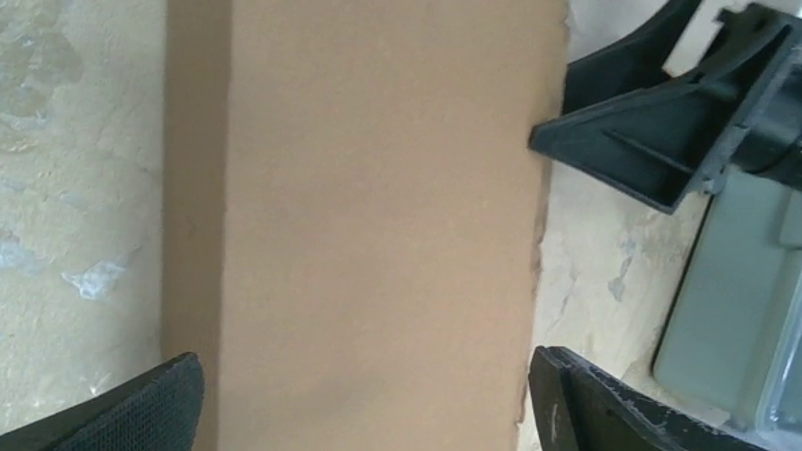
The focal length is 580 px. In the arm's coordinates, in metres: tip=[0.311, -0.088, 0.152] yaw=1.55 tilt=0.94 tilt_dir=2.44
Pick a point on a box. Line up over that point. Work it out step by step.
Box: pixel (367, 52)
Where the gripper would land: (232, 298)
Gap right in the image ≈ 0.058 m
Gap up in the image ≈ 0.091 m
Image right, in the arm's axes = (cos(yaw), sin(yaw)) = (cos(1.55), sin(1.55)) = (0.021, 1.000)
Image up, in the arm's axes = (-sin(yaw), cos(yaw)) = (-1.000, 0.021)
Move = gap right × image right + gap up × image up = 0.058 × (0.021, 1.000) + 0.091 × (-1.000, 0.021) = (-0.090, 0.060) m
New position = tip + move = (0.311, -0.088) + (-0.090, 0.060) = (0.221, -0.028) m
Length of the move = √((-0.090)² + 0.060²) = 0.108 m
Lined up already (within 0.02 m)? 0.108 ≥ 0.02, so no
